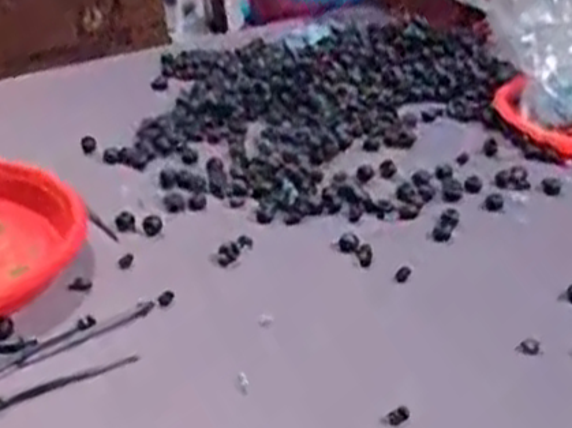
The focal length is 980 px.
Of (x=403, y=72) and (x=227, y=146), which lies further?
(x=403, y=72)

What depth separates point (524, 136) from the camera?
0.973 m

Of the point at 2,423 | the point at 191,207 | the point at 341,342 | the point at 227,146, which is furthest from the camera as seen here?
the point at 227,146

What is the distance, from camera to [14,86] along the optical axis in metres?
1.080

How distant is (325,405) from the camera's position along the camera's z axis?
567 mm

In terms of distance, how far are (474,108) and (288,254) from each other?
381 millimetres

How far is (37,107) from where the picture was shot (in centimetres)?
110.9

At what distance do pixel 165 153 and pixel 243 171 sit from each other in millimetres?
109

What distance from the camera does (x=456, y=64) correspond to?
1.086 m

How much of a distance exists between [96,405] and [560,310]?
1.076ft

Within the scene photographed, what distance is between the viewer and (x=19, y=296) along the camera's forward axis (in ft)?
2.189

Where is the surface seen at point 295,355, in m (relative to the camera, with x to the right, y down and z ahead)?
(0.006, 0.089, 0.617)

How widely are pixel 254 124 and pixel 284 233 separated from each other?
0.806 feet

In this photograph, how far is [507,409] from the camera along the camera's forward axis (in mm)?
622

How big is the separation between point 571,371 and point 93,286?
1.102 feet

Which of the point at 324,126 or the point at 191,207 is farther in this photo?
the point at 324,126

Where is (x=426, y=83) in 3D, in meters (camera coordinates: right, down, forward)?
(0.154, -0.143, 1.076)

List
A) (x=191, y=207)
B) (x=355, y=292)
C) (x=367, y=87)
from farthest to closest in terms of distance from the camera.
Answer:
1. (x=367, y=87)
2. (x=191, y=207)
3. (x=355, y=292)

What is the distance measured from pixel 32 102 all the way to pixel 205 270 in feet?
1.531

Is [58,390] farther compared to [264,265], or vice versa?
[264,265]

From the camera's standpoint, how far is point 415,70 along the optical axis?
1.089m

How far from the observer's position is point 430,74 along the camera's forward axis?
3.556ft

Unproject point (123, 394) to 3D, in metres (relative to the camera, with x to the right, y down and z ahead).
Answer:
(-0.099, 0.110, 0.592)
